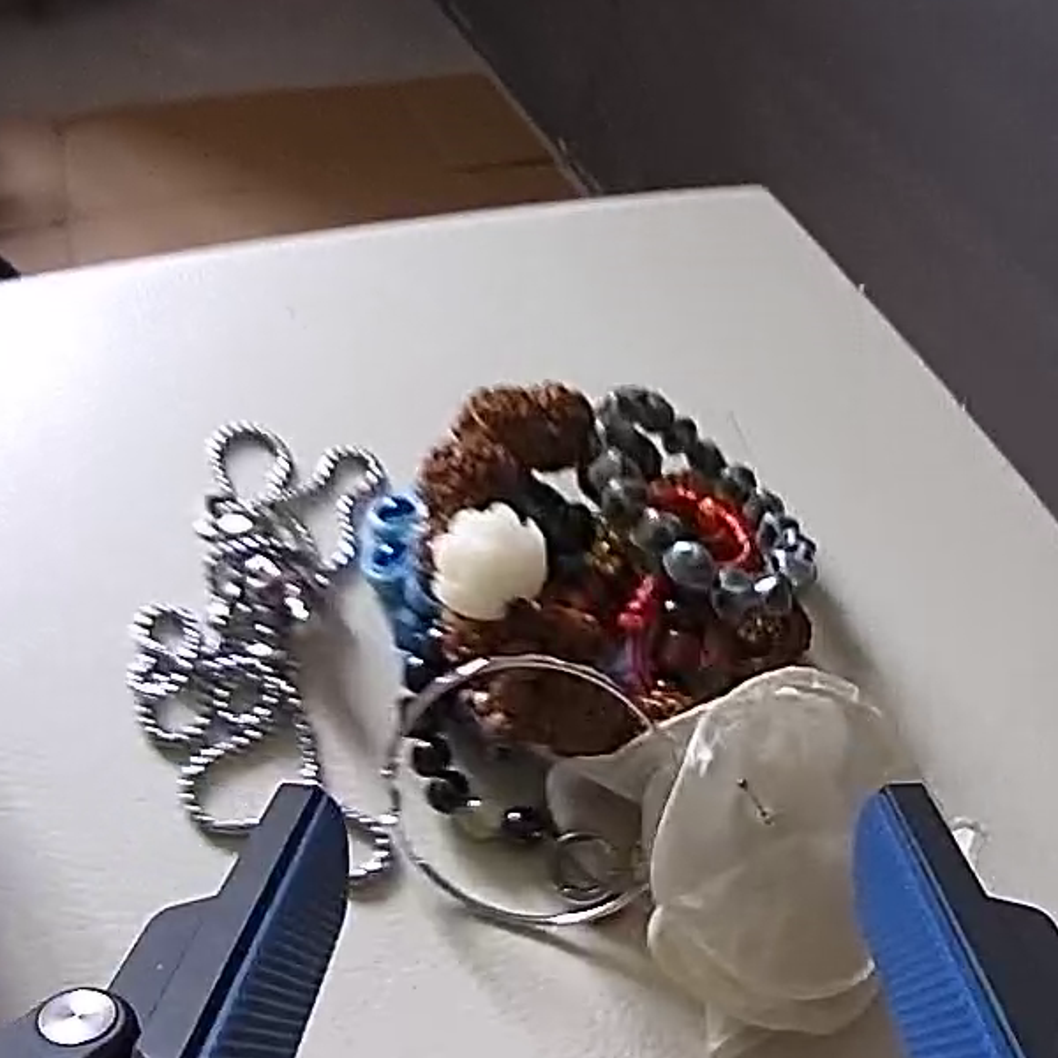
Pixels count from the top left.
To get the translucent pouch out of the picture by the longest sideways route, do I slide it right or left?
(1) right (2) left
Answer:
2
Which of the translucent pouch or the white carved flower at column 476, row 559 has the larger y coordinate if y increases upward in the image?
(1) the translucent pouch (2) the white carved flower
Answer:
2
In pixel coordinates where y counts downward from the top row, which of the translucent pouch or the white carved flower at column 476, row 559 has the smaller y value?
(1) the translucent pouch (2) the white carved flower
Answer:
2
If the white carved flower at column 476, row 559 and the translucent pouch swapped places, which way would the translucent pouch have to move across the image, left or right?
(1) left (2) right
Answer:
1
